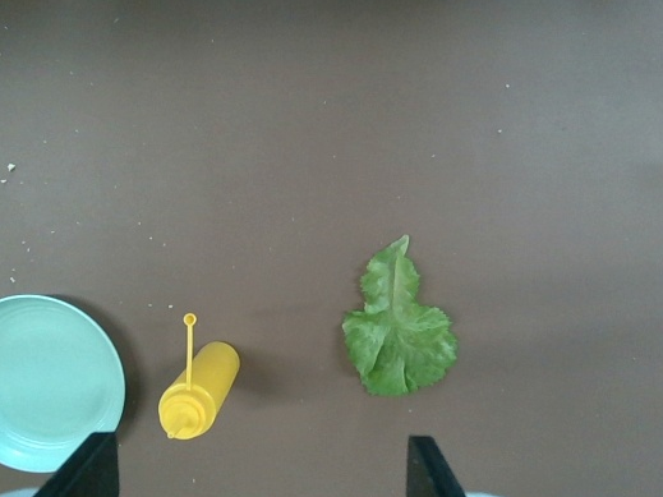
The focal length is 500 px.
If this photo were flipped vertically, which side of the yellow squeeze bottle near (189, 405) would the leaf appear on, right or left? right
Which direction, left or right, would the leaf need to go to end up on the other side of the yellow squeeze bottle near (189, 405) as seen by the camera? left
